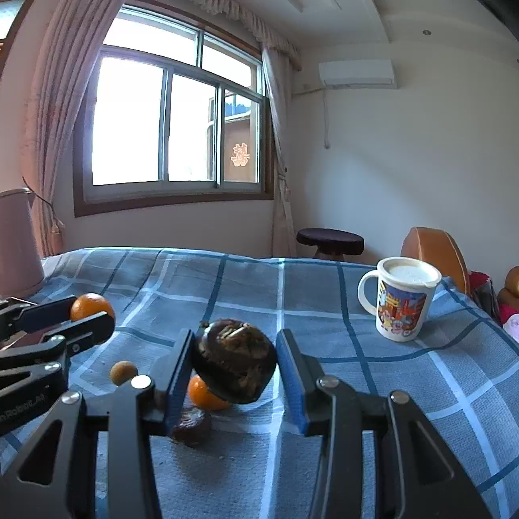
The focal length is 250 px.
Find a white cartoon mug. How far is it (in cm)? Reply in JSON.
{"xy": [401, 304], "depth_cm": 25.4}
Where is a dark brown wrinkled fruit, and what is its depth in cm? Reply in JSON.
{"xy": [235, 359], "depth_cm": 10.1}
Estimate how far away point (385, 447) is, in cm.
4.9
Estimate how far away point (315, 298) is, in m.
0.368
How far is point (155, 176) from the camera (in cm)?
148.1
